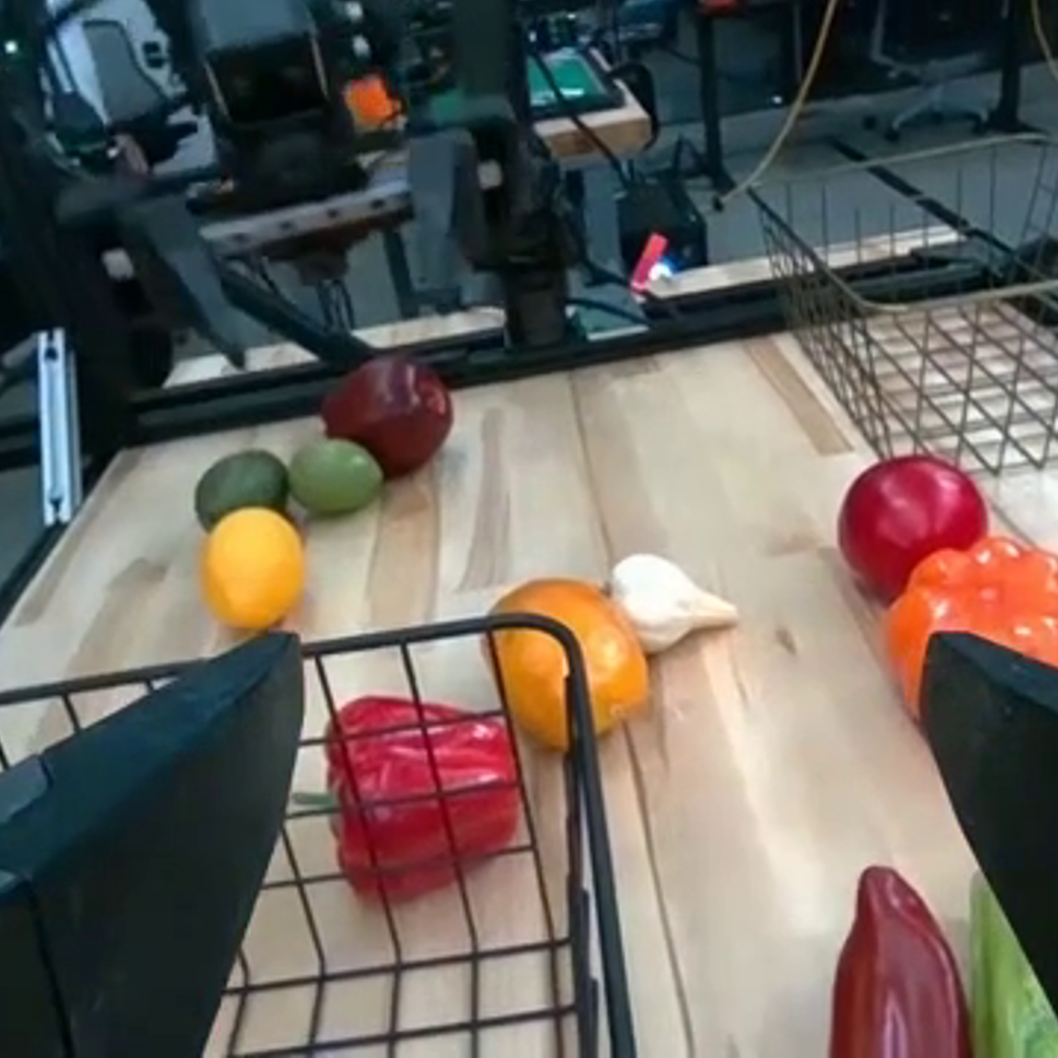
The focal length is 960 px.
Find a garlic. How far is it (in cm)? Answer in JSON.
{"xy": [661, 599], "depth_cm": 44.6}
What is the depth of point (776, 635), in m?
0.458
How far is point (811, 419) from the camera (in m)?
0.632
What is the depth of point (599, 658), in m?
0.393
